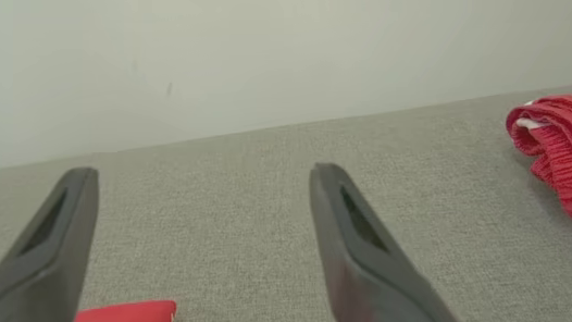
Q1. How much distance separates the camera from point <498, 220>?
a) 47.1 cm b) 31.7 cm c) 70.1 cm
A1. b

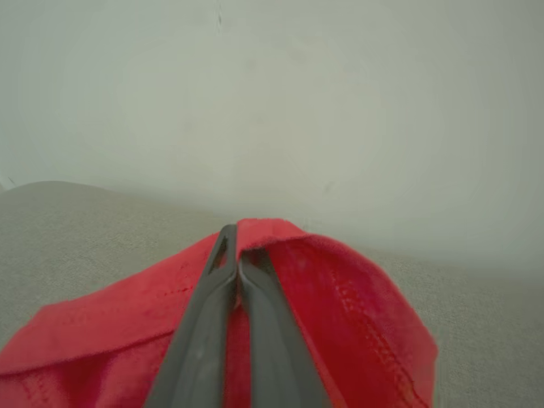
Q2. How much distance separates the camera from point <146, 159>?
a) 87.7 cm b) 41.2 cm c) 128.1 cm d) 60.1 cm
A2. d

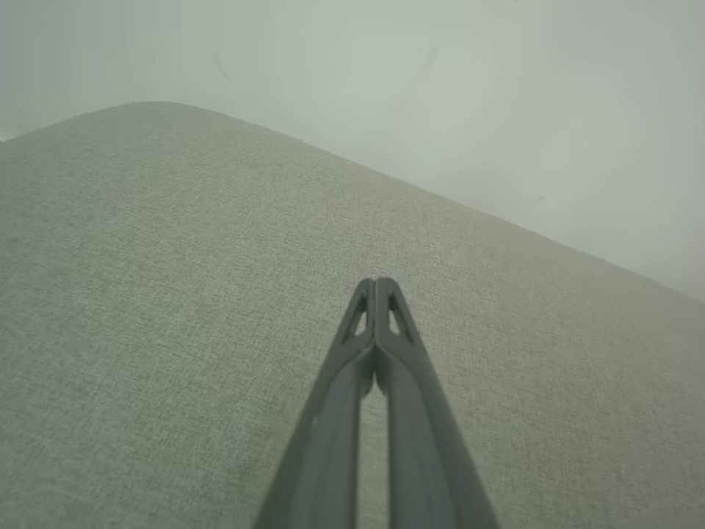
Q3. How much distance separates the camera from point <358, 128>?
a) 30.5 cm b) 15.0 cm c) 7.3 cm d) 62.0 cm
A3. d

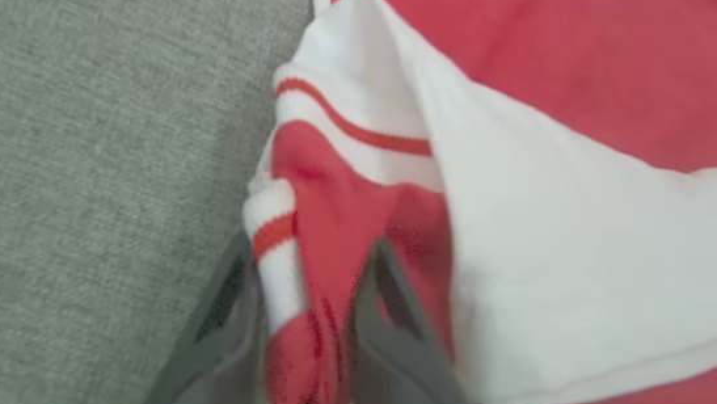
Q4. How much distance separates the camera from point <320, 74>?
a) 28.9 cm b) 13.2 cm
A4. b

